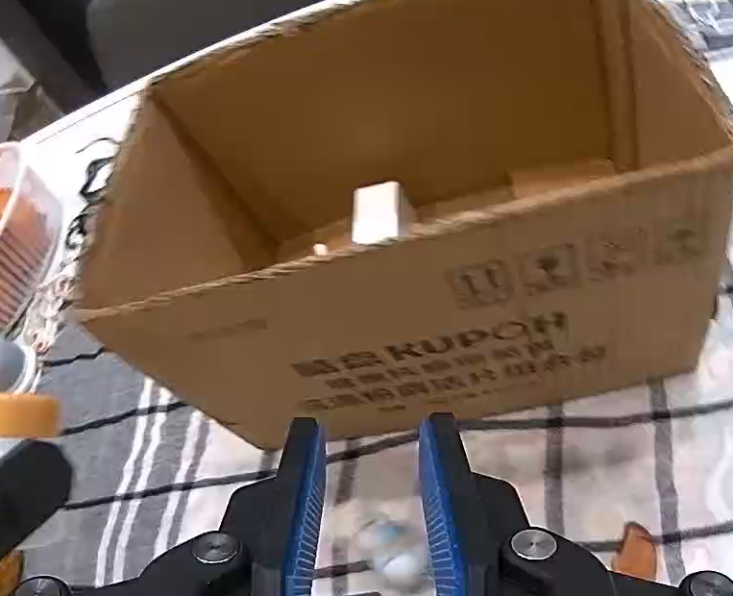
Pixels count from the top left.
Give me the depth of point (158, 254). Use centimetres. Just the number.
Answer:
26.1
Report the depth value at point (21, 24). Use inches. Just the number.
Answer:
55.5
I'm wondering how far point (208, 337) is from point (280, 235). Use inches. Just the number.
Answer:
7.2
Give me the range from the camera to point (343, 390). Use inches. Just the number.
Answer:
9.5
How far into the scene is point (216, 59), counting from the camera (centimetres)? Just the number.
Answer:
26.8
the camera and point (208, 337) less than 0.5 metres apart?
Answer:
yep
